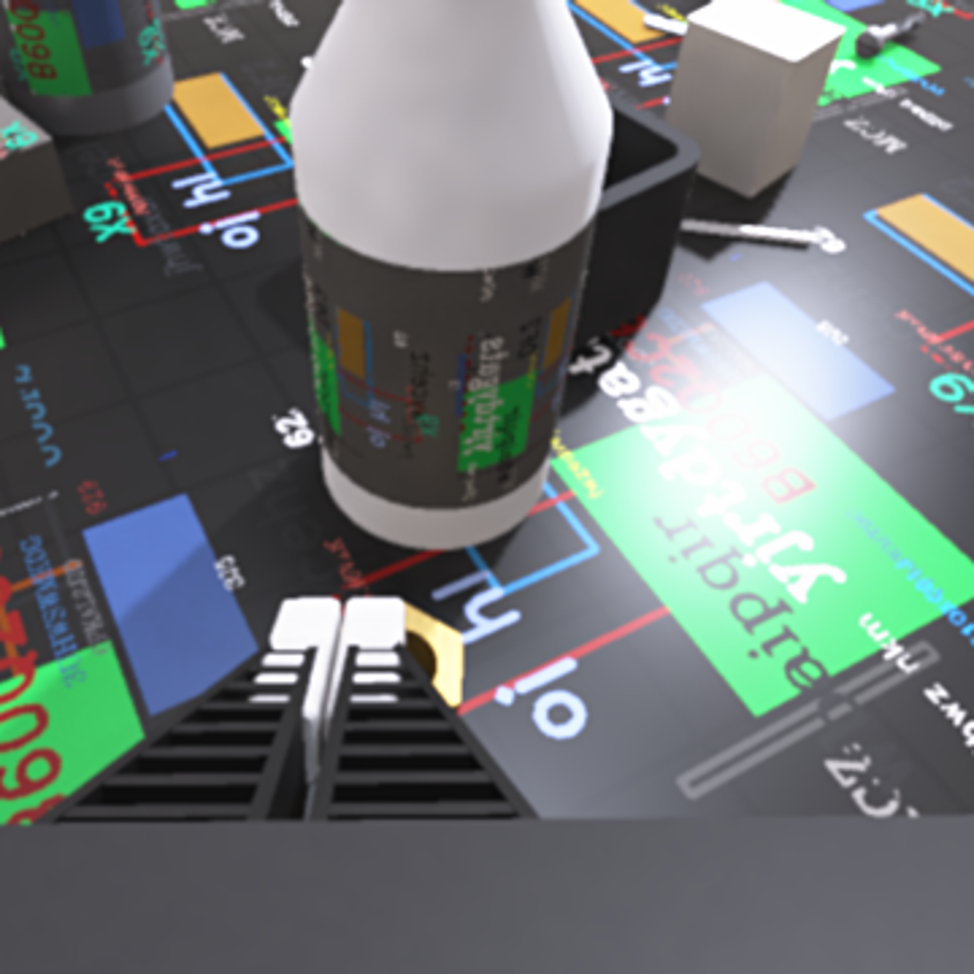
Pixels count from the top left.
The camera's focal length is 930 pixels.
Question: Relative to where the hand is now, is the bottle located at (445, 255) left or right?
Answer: Right.

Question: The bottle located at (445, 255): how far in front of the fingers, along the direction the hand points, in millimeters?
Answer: 34 millimeters.

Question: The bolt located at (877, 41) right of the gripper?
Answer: Yes.

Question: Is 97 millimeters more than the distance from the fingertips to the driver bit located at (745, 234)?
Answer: No.

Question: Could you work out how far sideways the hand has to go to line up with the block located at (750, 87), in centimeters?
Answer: Right: 11.7 centimeters.

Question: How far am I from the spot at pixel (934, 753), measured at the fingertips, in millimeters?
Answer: 132 millimeters.

